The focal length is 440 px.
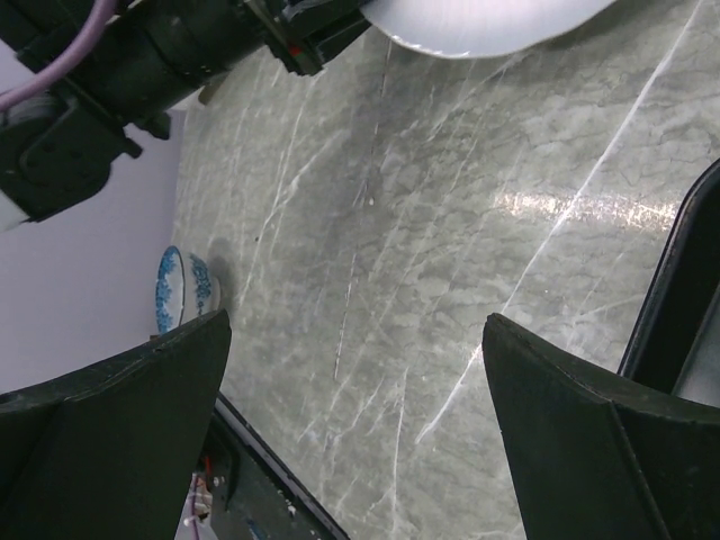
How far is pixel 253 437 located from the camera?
0.473m

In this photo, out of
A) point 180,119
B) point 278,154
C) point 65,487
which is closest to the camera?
point 65,487

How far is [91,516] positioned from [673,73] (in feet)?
0.810

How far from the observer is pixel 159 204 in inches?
29.31

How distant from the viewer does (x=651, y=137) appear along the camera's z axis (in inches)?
7.59

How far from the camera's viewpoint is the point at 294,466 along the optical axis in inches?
15.92

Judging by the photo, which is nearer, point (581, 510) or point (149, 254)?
point (581, 510)

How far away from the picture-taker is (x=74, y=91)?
0.250 m

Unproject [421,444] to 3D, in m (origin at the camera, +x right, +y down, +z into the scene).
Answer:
(0.034, 0.115, 0.287)

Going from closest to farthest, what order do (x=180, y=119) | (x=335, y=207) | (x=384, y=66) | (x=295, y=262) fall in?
1. (x=384, y=66)
2. (x=335, y=207)
3. (x=295, y=262)
4. (x=180, y=119)

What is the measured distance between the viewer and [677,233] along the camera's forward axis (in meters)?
0.162

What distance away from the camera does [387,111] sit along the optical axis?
331mm

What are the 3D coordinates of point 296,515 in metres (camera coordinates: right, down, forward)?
(-0.065, 0.224, 0.395)

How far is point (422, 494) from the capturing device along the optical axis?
0.932 feet

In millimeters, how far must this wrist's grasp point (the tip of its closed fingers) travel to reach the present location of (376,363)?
184

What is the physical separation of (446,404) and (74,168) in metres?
0.270

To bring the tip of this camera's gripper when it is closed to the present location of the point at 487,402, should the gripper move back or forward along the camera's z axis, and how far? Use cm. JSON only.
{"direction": "forward", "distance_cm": 10.1}

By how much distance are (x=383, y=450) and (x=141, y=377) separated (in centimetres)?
25.2

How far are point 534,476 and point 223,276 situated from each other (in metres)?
0.507

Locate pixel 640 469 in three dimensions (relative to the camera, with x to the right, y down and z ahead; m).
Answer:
(0.038, 0.028, 0.061)

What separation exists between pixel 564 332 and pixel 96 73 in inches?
11.72

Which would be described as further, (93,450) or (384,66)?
(384,66)

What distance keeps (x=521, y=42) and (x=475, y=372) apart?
0.175 m

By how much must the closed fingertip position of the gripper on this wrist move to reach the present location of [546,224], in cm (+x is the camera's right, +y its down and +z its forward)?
(9.8, -4.1, 8.0)

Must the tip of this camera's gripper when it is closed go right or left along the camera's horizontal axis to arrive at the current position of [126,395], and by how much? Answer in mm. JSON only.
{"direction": "left", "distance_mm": 43}

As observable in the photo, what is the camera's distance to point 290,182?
438mm

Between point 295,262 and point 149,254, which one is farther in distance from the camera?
point 149,254
